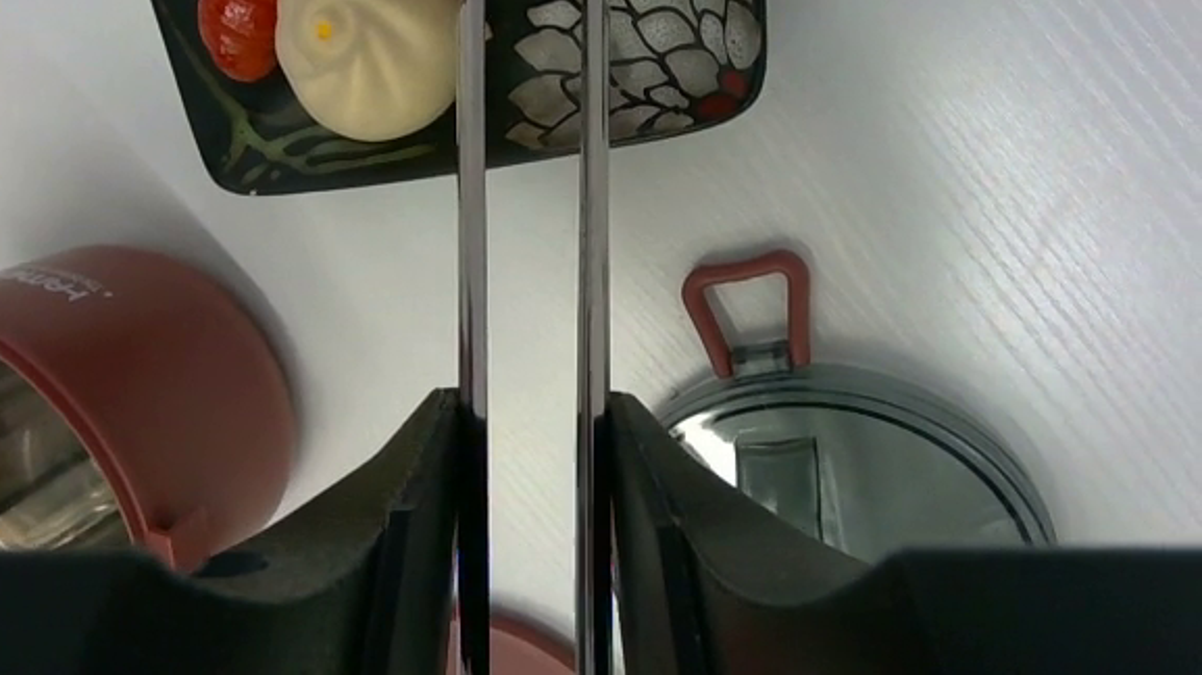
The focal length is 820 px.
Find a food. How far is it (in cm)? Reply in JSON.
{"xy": [365, 30], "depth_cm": 22.0}
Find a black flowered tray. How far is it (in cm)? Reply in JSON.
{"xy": [692, 5], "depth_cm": 21.6}
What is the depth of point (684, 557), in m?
0.078
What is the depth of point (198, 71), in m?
0.270
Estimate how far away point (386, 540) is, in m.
0.082
